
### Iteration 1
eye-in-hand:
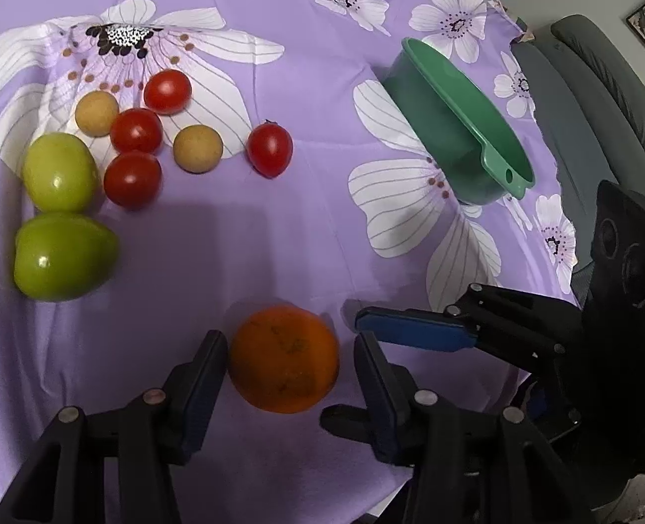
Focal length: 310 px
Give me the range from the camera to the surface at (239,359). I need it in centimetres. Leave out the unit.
10.2
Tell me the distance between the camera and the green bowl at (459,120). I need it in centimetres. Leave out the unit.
20.3
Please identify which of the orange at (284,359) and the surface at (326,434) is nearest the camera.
orange at (284,359)

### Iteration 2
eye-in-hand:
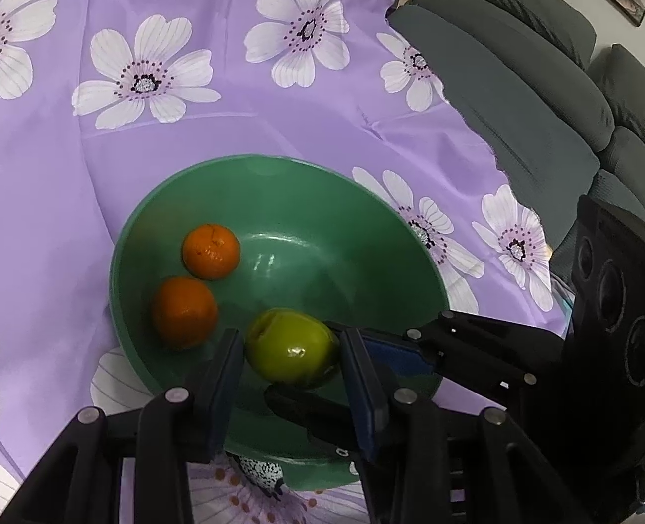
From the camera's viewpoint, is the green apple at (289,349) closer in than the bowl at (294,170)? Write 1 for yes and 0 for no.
1
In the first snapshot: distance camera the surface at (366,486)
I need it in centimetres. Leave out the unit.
11.8

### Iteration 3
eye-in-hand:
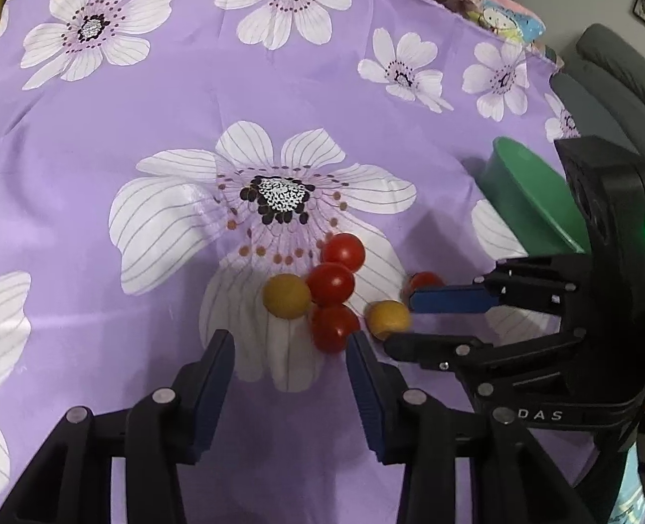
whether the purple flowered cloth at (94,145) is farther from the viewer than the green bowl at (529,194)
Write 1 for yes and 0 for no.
0
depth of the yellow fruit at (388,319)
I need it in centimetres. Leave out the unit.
17.7
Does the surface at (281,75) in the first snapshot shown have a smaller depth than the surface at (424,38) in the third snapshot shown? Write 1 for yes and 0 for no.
1
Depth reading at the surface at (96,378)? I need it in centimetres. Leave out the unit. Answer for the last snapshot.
11.5
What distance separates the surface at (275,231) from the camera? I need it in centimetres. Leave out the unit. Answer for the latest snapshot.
19.1
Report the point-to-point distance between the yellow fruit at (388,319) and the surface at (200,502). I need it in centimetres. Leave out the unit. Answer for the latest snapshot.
14.2
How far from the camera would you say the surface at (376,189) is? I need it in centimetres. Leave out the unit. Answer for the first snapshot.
21.5
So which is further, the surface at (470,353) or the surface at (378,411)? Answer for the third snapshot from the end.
surface at (470,353)
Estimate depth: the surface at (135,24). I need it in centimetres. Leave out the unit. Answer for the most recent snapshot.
28.6
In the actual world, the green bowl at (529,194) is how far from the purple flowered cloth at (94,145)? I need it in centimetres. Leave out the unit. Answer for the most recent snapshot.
39.3
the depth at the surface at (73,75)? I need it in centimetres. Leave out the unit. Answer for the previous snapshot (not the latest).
25.2
